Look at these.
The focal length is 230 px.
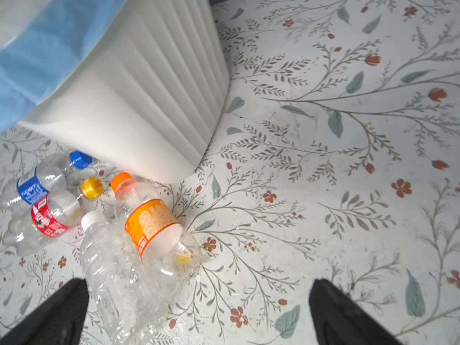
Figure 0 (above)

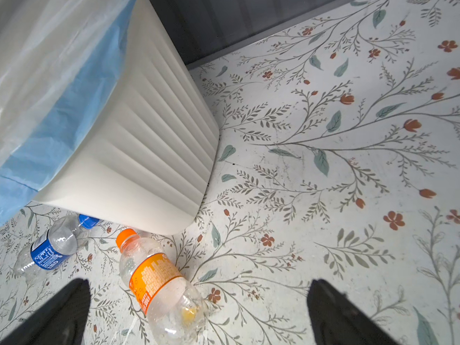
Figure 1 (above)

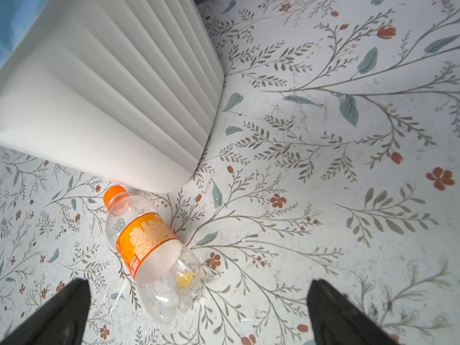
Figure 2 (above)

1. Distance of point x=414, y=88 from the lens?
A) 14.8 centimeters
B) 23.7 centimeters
B
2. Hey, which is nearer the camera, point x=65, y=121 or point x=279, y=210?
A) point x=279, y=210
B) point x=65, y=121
B
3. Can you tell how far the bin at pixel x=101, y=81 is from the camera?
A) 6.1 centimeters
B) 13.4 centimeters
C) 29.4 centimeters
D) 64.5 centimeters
B
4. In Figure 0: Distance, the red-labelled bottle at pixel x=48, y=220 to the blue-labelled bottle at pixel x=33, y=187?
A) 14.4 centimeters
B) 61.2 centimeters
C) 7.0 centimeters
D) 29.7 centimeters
C
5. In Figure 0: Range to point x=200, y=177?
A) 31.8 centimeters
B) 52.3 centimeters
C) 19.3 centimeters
A
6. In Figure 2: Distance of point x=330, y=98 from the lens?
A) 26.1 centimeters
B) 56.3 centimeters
A
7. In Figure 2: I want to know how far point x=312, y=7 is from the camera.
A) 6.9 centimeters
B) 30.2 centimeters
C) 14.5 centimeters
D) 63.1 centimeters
B
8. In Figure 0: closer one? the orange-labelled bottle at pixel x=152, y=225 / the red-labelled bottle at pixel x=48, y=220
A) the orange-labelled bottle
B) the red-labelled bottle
A
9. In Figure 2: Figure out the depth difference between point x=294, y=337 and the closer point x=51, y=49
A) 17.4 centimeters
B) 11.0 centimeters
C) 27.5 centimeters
B
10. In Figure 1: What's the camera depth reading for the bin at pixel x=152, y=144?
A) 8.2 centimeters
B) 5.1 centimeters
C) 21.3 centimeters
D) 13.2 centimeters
C
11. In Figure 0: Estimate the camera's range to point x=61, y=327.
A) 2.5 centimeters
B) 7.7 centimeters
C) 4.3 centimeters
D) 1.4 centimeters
B
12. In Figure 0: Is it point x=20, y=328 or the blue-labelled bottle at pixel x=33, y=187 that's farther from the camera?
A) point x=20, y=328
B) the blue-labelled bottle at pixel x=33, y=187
B
